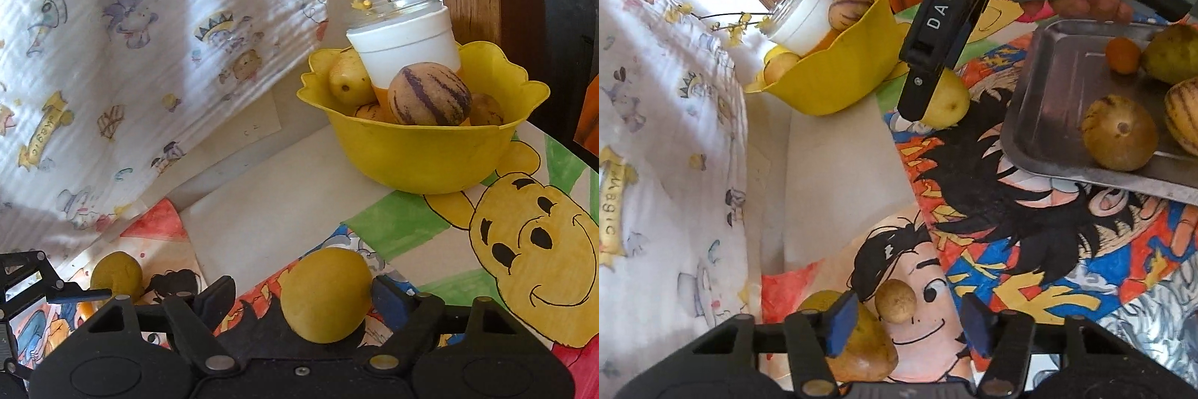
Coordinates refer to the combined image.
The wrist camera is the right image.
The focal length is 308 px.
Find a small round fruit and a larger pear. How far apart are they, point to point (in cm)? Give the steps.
Small round fruit: at (895, 301), depth: about 17.9 cm
Larger pear: at (860, 346), depth: about 15.6 cm
Difference across the image: about 2.7 cm
Depth difference = 17.9 - 15.6 = 2.3 cm
Total distance = sqrt(difference across the image^2 + depth difference^2) = sqrt(2.7^2 + 2.3^2) = 3.5 cm
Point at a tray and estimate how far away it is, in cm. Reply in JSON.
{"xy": [1049, 102], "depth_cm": 21.4}
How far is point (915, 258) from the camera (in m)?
0.211
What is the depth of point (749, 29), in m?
0.373
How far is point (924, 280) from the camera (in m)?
0.199
